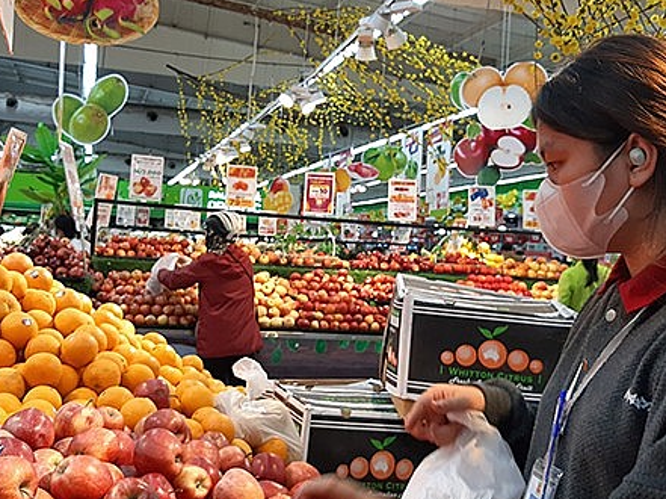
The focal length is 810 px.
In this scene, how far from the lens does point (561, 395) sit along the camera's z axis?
1.42 metres

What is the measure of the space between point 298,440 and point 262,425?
116 mm

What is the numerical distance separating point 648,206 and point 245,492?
105 centimetres

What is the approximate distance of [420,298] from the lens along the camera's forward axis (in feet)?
8.74

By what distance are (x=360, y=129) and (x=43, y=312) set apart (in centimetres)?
2437

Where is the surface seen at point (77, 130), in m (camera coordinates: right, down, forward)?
(-3.30, -1.53, 10.32)

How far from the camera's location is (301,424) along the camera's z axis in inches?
94.8

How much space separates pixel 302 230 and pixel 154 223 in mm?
5041

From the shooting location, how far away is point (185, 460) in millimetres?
1883

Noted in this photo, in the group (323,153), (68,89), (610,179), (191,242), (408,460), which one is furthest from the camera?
(323,153)

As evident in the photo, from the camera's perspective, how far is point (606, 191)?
130 centimetres

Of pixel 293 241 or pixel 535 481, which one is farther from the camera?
pixel 293 241

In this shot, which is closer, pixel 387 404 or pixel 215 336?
pixel 387 404

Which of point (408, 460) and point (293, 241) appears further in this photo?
point (293, 241)

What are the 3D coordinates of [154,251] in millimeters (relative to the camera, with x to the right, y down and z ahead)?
(-1852, 24, 8333)

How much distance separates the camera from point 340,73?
44.9ft

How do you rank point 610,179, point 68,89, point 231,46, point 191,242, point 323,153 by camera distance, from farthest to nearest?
point 323,153
point 68,89
point 231,46
point 191,242
point 610,179

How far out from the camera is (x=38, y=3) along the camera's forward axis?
19.2ft

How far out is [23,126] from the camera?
96.6ft

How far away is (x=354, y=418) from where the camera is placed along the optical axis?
2396 mm

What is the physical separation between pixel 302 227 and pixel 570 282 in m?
6.59

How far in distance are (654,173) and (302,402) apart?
4.79 ft

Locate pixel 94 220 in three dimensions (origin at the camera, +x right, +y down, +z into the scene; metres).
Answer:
(-2.22, -0.27, 7.43)
